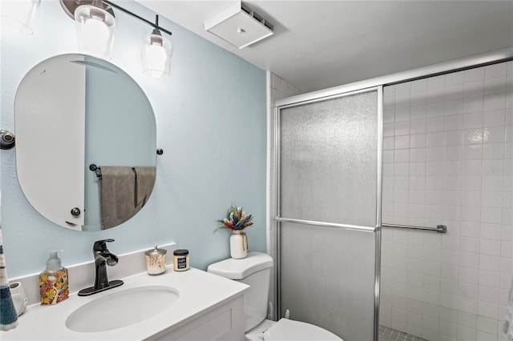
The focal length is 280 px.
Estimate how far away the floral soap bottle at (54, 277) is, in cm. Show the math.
Endpoints: (52, 250), (54, 304)
True span: about 19.3 cm
Span in pixels = sqrt((54 - 52)^2 + (304 - 250)^2) = 54 px
Depth = focal length * true span / span in pixels = 280 * 19.3 / 54 = 100.1 cm
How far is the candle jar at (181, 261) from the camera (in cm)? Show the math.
Endpoints: (181, 248), (181, 271)
True span: about 11.0 cm
Span in pixels = 271 - 248 = 23 px
Depth = focal length * true span / span in pixels = 280 * 11.0 / 23 = 133.9 cm
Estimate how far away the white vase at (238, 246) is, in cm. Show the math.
Endpoints: (238, 230), (239, 259)
True span: about 17.6 cm
Span in pixels = sqrt((239 - 238)^2 + (259 - 230)^2) = 29 px
Depth = focal length * true span / span in pixels = 280 * 17.6 / 29 = 169.9 cm
